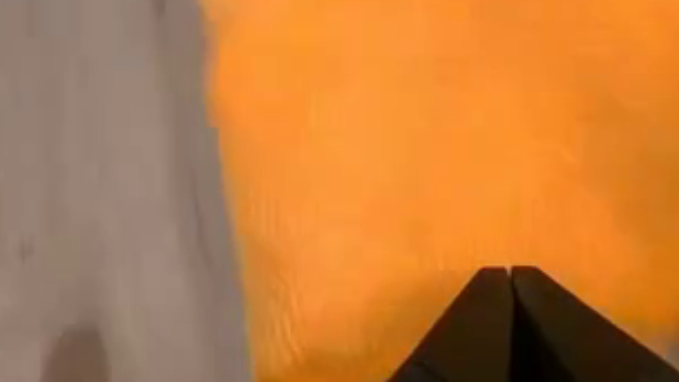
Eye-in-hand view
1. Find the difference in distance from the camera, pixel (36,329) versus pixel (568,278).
0.042 meters
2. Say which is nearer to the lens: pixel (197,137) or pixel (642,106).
pixel (642,106)
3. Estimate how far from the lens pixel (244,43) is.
0.153 meters
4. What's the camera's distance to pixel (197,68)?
0.159 meters
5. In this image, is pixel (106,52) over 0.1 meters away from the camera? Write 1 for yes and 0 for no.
1
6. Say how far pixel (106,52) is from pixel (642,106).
0.116 meters
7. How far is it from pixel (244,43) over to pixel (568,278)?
0.081 meters
